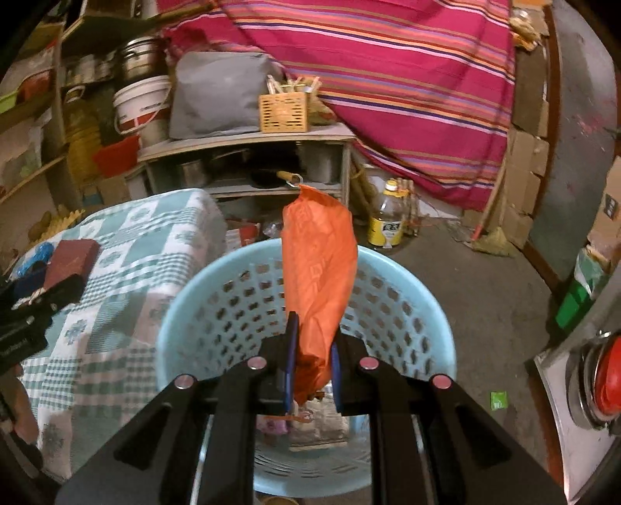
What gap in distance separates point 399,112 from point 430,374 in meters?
1.06

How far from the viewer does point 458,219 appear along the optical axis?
130.9 centimetres

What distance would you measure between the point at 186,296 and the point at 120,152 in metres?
0.86

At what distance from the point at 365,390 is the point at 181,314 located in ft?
0.60

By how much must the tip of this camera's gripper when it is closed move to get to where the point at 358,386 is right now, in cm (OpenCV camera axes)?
(1.4, 0.6, -6.0)

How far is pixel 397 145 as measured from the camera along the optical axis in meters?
0.98

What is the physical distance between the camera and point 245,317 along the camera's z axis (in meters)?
0.29

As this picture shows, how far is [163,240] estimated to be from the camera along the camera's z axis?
12.44 inches

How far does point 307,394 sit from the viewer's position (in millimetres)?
95

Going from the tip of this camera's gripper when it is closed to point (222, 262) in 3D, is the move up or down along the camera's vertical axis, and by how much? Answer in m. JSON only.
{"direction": "up", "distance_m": 0.028}

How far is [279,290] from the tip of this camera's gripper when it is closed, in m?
0.18

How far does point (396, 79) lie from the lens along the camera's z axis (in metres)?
0.78

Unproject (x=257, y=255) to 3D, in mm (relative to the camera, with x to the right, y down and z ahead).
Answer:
(-61, 1, 265)

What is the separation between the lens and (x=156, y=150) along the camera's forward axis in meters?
0.71

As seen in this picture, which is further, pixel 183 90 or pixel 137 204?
pixel 183 90

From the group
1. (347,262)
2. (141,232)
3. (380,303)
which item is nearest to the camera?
(347,262)

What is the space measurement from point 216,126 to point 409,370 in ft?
2.93

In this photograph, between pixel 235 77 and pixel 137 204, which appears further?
pixel 235 77

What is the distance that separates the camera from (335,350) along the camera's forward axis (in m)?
0.09

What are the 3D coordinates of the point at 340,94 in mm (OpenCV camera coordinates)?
(124, -677, 840)

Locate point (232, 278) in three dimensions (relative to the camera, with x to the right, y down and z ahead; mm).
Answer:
(-87, 26, 253)

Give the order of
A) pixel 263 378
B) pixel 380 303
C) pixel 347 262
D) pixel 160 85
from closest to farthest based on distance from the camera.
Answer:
pixel 263 378
pixel 347 262
pixel 380 303
pixel 160 85

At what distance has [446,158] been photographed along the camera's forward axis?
1.00 metres

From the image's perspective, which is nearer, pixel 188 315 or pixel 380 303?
pixel 188 315

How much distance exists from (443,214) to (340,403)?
1.50 metres

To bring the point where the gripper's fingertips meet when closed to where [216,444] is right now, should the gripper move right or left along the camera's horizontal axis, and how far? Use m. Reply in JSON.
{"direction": "left", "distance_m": 0.023}

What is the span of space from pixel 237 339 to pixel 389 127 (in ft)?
3.40
